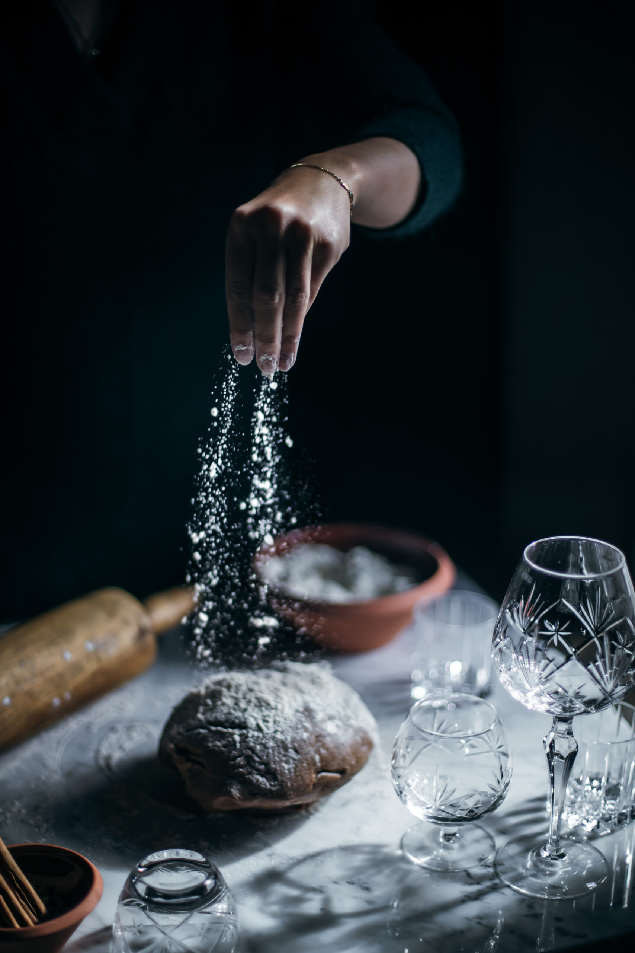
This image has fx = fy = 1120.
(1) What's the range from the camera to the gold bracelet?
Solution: roughly 81.7 centimeters
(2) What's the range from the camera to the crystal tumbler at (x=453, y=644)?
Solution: roughly 94.5 centimeters
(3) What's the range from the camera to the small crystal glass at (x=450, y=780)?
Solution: roughly 75.8 centimeters
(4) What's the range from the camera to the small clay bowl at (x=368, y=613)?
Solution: roughly 95.6 centimeters
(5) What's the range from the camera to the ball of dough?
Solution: roughly 78.7 centimeters
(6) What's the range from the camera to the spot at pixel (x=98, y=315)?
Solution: roughly 111.1 centimeters
